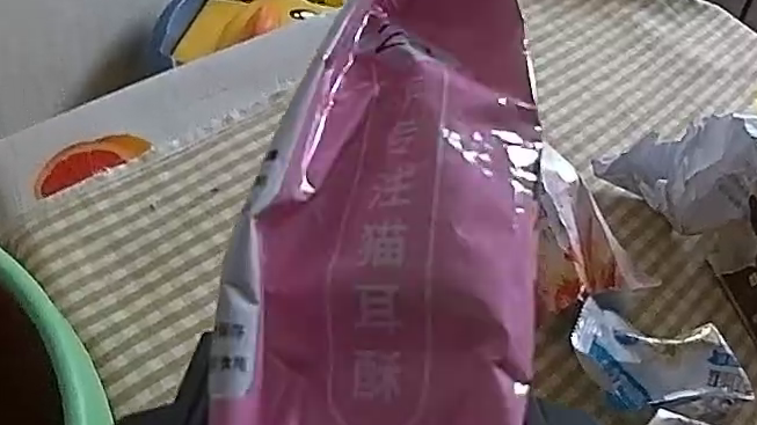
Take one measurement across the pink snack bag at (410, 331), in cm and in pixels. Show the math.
Real size ≈ 4.4 cm
Edges: (217, 306), (533, 347)
Size in the image = √((533 − 217)² + (347 − 306)²) = 319 px
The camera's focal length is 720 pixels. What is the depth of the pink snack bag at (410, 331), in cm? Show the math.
Distance = focal length × real size / size in the image = 720 × 4.4 / 319 = 9.9 cm
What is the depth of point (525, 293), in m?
0.10
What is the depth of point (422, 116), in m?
0.12
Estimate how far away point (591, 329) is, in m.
0.28
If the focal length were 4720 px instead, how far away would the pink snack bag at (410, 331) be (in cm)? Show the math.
Distance = focal length × real size / size in the image = 4720 × 4.4 / 319 = 65.1 cm
